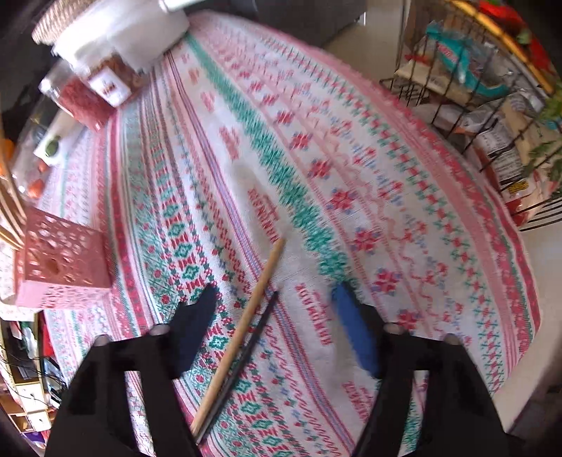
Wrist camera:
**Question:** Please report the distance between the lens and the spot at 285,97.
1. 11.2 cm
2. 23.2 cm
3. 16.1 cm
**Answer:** 3

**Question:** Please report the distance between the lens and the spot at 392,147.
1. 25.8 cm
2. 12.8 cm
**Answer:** 2

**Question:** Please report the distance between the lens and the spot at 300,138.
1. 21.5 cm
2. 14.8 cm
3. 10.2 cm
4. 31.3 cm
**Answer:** 2

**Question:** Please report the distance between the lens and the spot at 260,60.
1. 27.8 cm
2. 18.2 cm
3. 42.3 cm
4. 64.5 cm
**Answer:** 2

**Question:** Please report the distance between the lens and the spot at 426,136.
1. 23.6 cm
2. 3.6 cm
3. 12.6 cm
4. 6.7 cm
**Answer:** 3

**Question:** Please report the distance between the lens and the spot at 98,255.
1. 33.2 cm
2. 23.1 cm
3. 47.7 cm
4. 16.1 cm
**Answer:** 4

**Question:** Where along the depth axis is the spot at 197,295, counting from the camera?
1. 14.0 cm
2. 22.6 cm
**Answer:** 1

